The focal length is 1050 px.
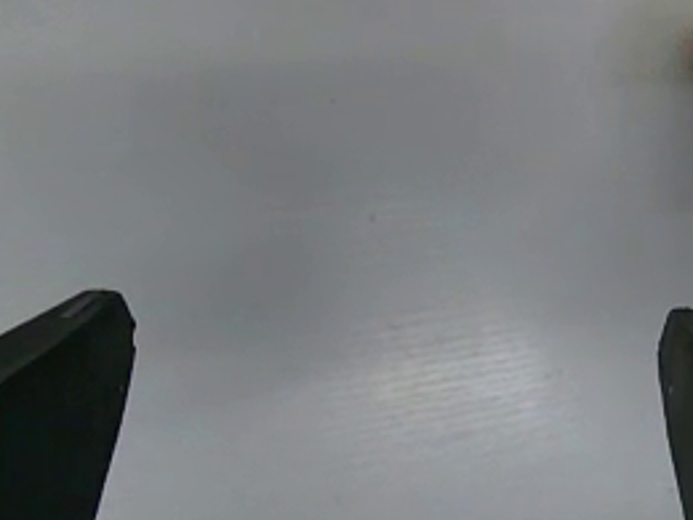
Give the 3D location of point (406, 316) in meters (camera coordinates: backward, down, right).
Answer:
(-0.345, 0.018, 0.020)

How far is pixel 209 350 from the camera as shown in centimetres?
32.4

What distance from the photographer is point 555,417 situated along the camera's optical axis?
376 mm

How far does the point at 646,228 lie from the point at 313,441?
0.140 metres

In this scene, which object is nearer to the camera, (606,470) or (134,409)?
(134,409)

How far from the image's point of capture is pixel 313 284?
33.1 centimetres

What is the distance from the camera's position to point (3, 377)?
0.375 ft

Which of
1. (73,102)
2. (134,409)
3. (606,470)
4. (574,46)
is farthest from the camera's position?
(606,470)

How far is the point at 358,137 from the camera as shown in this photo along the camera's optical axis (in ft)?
1.069

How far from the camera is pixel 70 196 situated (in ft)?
0.985

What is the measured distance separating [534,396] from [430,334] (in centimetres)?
5.0

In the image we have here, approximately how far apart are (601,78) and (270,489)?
0.175m

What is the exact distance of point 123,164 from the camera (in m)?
0.303

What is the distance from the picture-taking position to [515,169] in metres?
0.348

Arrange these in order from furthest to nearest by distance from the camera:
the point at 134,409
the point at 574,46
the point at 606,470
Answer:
the point at 606,470 > the point at 574,46 > the point at 134,409

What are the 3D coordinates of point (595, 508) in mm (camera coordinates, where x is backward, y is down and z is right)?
(-392, 93, 94)

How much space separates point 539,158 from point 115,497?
0.566 ft

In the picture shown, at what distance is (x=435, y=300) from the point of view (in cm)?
34.8

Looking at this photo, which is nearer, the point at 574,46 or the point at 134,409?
the point at 134,409

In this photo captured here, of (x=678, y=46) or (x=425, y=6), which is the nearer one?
(x=425, y=6)

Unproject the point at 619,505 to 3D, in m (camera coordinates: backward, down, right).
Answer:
(-0.396, 0.093, 0.104)

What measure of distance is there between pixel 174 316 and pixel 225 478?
0.184 ft

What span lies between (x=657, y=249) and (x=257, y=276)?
0.491ft
